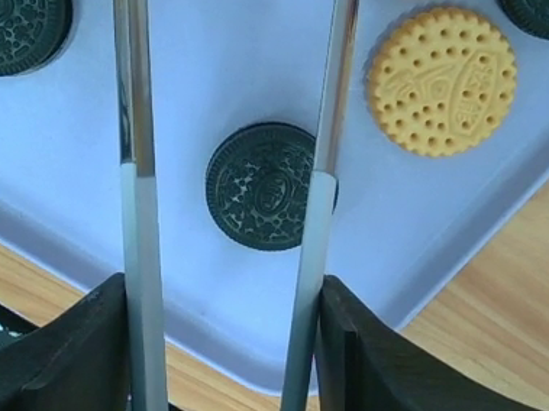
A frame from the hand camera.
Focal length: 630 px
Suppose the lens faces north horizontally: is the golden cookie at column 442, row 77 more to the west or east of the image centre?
east
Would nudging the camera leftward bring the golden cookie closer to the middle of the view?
no
